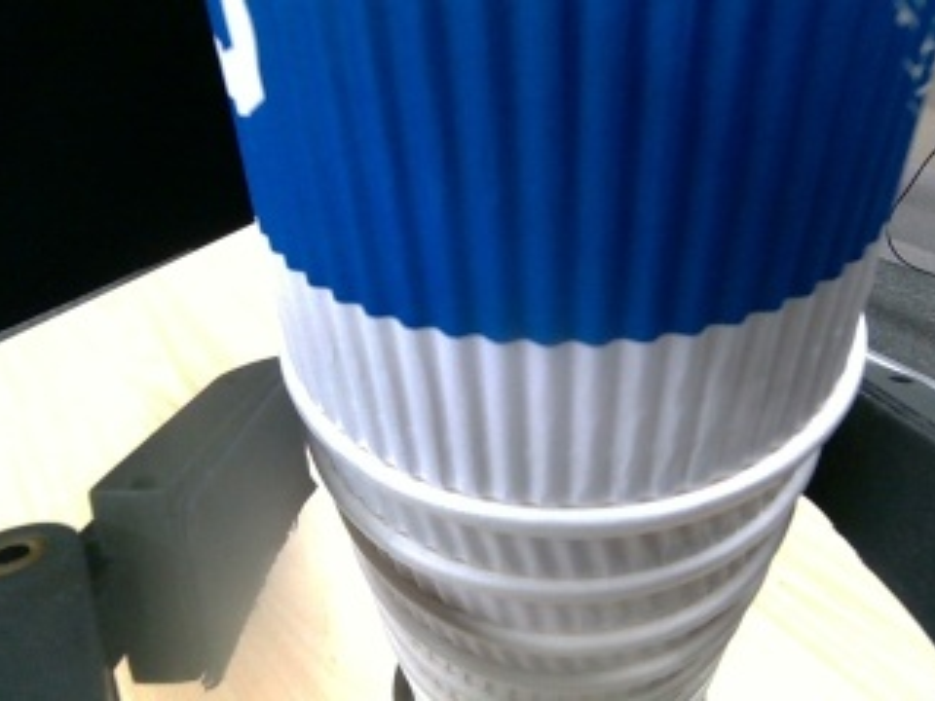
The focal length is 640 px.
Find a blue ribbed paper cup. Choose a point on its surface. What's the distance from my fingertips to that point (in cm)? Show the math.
Where the fingertips would meet: at (548, 386), depth: about 11.2 cm
Blue ribbed paper cup: at (574, 182), depth: about 3.9 cm
Forward = object depth - fingertip depth = 3.9 - 11.2 = -7.3 cm
Right of the fingertips: about -0.4 cm
Down from the fingertips: about -1.7 cm
Total distance = sqrt(forward^2 + right^2 + down^2) = sqrt((-7.3)^2 + (-0.4)^2 + (-1.7)^2) = 7.5 cm
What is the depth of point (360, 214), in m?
0.044
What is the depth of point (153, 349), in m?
0.479
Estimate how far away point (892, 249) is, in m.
1.521
